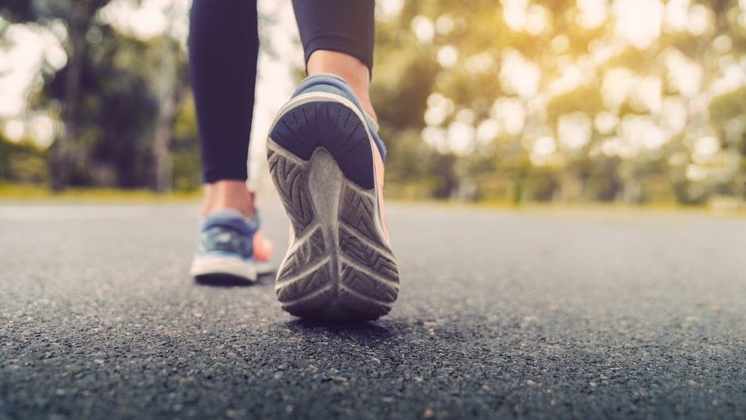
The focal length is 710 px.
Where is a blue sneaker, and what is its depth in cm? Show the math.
Position in the image: (332, 204)
Opposite edges: (316, 77), (345, 319)
Size in pixels = √((345 - 316)² + (319 - 77)²) = 244 px
True size ≈ 21.0 cm
Depth = focal length × true size / size in pixels = 710 × 21.0 / 244 = 61.1 cm
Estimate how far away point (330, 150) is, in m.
0.602
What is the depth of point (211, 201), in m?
0.909
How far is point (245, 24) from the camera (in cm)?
84.5
